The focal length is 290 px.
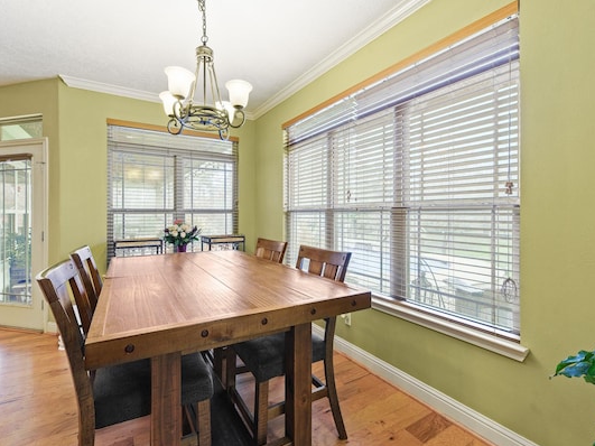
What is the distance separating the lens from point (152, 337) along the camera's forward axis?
90 centimetres

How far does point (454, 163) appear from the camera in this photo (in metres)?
1.79

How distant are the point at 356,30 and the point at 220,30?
3.49 ft

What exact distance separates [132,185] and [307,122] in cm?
220

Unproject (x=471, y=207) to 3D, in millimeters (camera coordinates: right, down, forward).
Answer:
(983, -87, 1715)

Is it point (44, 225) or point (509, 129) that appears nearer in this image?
point (509, 129)

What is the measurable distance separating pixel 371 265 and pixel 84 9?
282 centimetres

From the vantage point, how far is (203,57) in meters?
1.82

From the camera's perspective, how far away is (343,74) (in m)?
2.59

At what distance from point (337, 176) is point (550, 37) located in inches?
63.3

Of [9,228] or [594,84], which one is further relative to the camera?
[9,228]

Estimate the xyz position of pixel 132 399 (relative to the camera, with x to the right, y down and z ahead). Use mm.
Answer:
(-643, 686, 1113)

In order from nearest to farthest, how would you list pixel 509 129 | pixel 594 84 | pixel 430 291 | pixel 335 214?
pixel 594 84 < pixel 509 129 < pixel 430 291 < pixel 335 214

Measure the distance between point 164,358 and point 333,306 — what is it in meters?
0.68

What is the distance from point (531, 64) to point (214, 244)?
3.38 metres

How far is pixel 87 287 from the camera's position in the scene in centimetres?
159

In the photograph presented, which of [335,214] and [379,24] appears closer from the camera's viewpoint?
[379,24]

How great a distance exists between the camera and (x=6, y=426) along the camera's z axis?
1661 millimetres

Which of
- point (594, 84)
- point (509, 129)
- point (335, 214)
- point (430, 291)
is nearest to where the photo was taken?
point (594, 84)

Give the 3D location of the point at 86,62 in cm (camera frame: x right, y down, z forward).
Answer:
(-199, -152, 266)

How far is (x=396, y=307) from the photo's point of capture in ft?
6.93

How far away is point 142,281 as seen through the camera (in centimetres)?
155

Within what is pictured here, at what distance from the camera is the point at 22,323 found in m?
3.11
